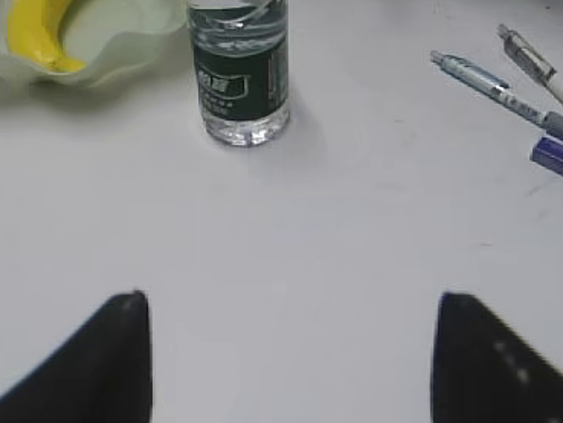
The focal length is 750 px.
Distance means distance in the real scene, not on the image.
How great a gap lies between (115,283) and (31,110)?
6.23 inches

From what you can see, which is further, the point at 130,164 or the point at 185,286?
the point at 130,164

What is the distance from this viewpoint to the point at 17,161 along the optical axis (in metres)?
0.479

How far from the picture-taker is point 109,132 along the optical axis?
493mm

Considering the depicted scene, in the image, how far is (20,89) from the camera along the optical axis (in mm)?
520

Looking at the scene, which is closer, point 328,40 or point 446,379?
point 446,379

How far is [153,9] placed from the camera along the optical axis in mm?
569

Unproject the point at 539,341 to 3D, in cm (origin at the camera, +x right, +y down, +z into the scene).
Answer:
(13.2, 6.6, 39.7)

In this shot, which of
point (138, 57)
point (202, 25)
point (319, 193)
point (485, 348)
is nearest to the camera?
point (485, 348)

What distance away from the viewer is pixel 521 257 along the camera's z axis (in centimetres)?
42.8

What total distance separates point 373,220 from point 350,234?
0.056ft

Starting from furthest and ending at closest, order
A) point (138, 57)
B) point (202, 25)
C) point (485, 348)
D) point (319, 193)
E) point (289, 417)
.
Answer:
point (138, 57) > point (319, 193) > point (202, 25) > point (289, 417) > point (485, 348)

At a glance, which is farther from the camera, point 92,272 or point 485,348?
point 92,272

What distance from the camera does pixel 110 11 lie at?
1.865 ft

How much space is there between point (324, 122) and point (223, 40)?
10.9cm

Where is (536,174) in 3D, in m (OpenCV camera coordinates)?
(0.156, -0.023, 0.463)

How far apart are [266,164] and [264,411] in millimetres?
160

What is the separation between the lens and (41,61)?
1.610 ft

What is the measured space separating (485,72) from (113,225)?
0.877 feet

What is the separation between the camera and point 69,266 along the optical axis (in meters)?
0.429

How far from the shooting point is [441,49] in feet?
1.760

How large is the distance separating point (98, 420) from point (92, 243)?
1.168 ft

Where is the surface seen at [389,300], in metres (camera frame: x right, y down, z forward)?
(0.058, 0.047, 0.412)
